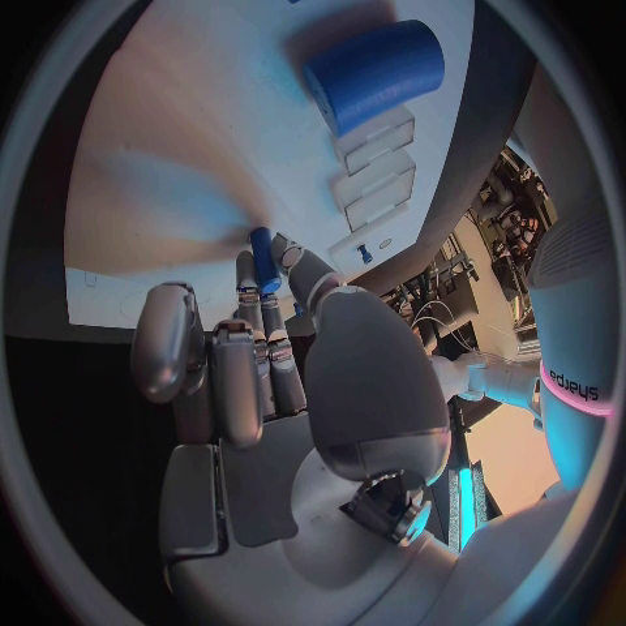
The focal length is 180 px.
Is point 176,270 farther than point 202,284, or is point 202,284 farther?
point 202,284

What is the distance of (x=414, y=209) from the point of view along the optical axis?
19.8 cm

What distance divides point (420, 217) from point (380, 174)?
0.559ft

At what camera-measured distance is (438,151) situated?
4.62 inches

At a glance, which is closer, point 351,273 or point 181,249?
point 181,249

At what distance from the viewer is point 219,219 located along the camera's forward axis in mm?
111

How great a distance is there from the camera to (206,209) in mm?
99

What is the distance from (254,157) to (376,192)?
9.5 centimetres

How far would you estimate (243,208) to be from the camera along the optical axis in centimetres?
11.3

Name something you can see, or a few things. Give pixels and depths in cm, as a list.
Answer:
- small blue peg (265, 260): 11.8 cm

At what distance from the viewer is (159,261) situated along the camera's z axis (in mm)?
110

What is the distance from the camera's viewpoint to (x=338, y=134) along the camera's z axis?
0.208 feet

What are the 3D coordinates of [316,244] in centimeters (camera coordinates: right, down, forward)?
(0.9, -6.1, 19.3)

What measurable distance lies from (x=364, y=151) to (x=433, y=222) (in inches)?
10.74

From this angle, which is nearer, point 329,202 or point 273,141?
point 273,141

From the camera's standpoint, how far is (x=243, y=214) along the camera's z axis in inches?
4.63

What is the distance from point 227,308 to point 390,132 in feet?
0.804

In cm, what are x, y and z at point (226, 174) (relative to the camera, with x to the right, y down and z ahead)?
(-4.9, -6.6, 8.6)
